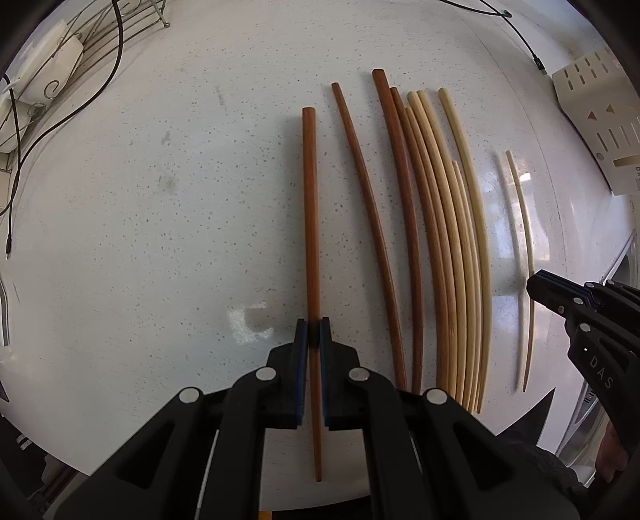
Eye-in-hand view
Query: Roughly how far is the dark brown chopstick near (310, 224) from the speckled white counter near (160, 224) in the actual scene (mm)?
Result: It comes to 90 mm.
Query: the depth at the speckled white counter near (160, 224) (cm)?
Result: About 12 cm from the camera.
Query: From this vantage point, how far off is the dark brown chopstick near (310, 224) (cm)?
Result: I'd say 12 cm.
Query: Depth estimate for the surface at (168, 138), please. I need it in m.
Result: The camera is 0.12 m from the surface at (168, 138).
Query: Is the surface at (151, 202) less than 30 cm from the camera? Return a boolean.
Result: True
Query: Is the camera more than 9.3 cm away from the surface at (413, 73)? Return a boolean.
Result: True
